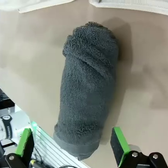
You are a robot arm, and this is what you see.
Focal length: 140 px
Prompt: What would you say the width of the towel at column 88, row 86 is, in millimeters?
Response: I'd estimate 76 mm.

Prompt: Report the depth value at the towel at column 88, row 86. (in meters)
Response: It's 0.175 m away.

